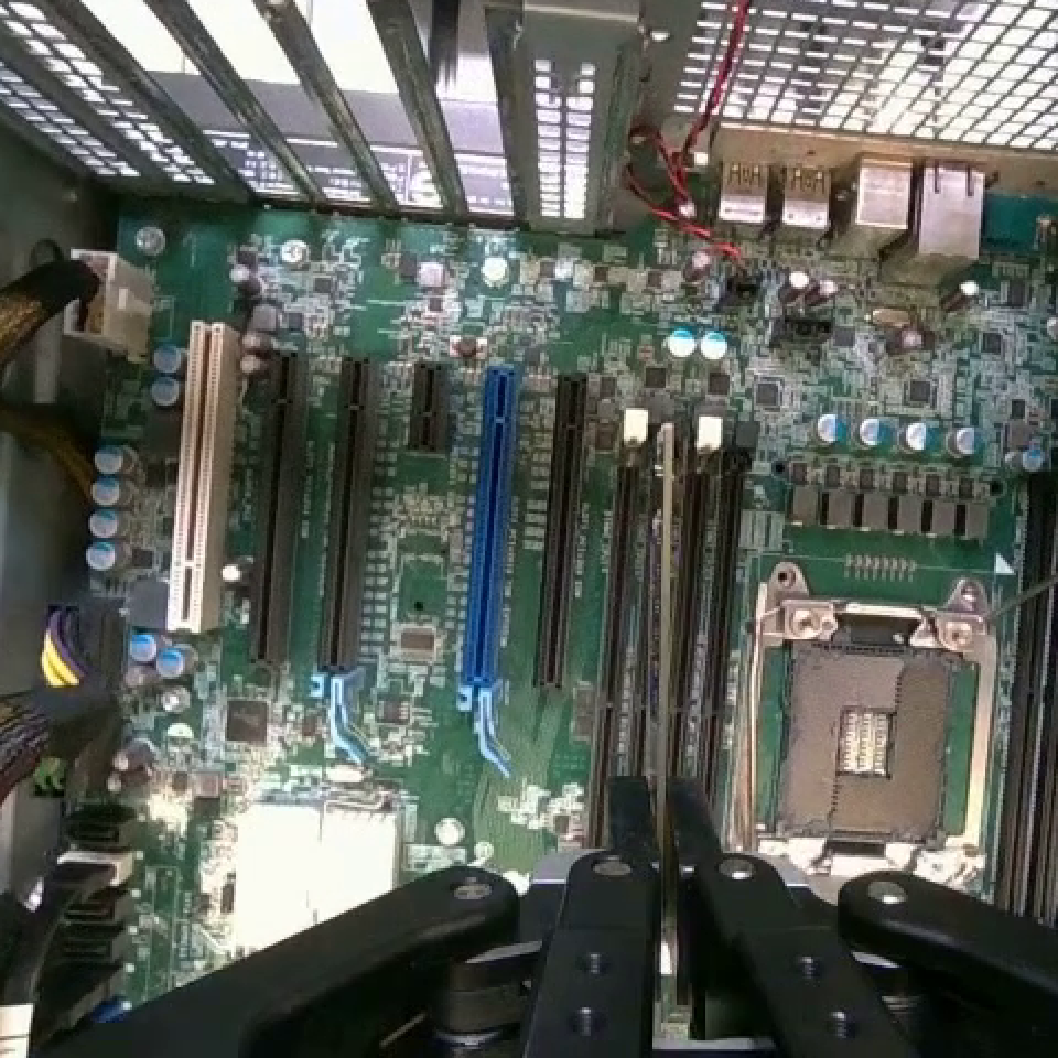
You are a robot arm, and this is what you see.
I'd like to know the width of the empty processor socket at pixel (871, 719).
~4.9cm.
Distance of the empty processor socket at pixel (871, 719) from the lens?
~25.8cm.
